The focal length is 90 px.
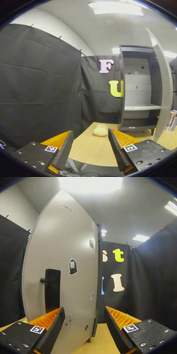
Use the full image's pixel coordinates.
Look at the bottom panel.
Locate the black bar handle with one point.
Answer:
(52,289)

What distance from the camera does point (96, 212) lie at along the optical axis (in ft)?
6.248

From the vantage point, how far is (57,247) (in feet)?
0.588

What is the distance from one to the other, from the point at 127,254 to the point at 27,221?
231.5cm

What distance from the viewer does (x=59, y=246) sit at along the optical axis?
0.608ft

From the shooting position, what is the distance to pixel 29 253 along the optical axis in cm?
11.3

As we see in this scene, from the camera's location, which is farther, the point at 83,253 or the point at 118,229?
the point at 118,229

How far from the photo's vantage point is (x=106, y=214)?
1.929m

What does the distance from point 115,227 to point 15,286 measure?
3110mm

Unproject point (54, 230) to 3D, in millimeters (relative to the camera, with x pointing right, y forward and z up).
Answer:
(-76, 170, 93)

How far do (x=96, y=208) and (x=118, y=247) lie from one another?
54.81 inches

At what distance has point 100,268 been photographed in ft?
1.424

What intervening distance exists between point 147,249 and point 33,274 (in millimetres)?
1226

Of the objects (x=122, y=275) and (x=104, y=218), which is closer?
(x=122, y=275)

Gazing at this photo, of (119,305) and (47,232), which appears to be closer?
(47,232)

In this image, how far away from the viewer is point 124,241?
332.1 centimetres

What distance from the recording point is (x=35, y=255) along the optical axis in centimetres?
12.7

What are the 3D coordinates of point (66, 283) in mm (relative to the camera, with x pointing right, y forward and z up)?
(-54, 200, -49)
